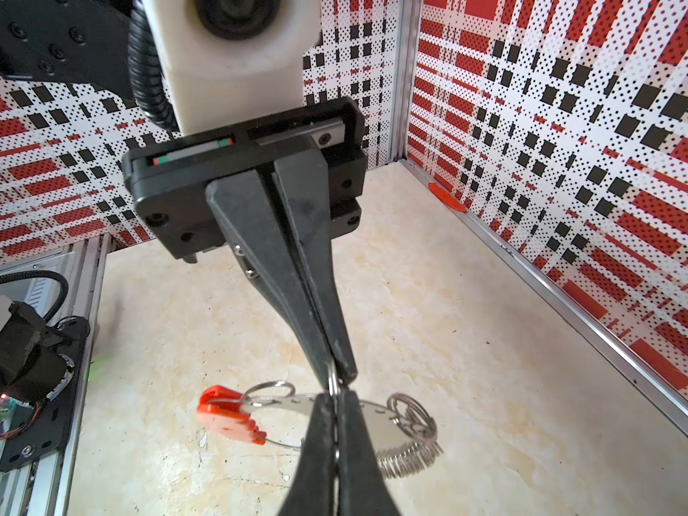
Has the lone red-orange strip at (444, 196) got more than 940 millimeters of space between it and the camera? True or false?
false
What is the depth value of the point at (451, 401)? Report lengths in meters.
0.395 meters
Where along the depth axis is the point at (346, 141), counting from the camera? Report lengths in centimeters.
14.0 centimeters
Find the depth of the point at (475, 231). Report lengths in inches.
24.2 inches
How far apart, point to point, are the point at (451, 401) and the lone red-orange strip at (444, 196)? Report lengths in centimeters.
43.8 centimeters
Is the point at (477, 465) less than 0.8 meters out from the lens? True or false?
true
